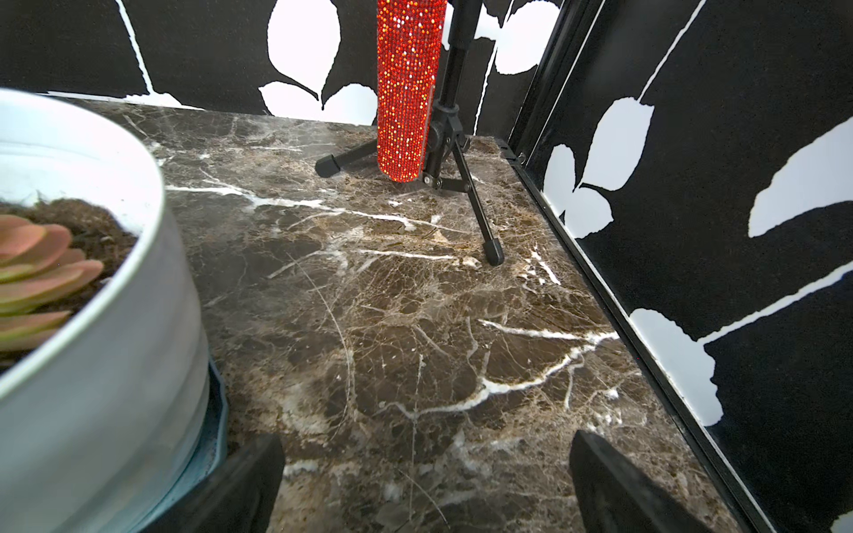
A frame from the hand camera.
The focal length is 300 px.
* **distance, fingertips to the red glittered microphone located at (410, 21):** 18.8 centimeters
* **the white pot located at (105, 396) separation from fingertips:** 8.1 centimeters
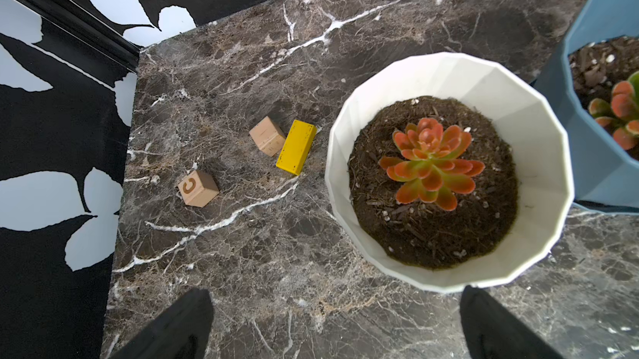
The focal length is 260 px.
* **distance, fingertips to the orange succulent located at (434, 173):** 10.8 centimeters
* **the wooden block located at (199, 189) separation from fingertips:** 26.8 centimeters
